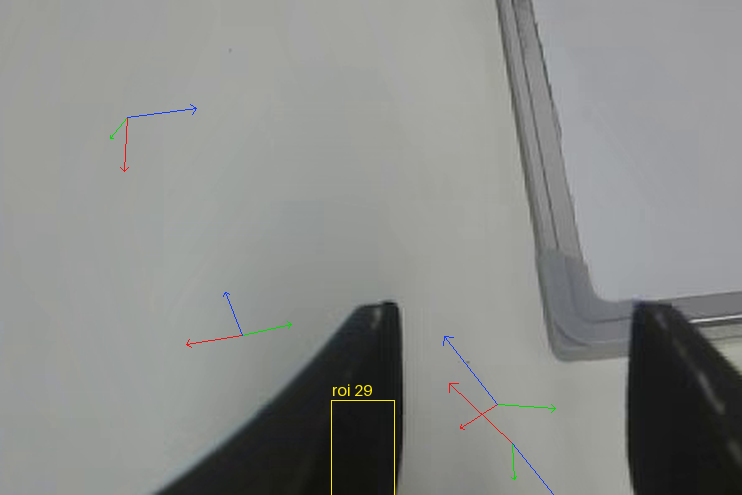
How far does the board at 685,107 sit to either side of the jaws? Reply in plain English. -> 9.9 centimetres to the right to line up with the board at 685,107.
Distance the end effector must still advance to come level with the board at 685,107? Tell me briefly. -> 30.5 centimetres ahead.
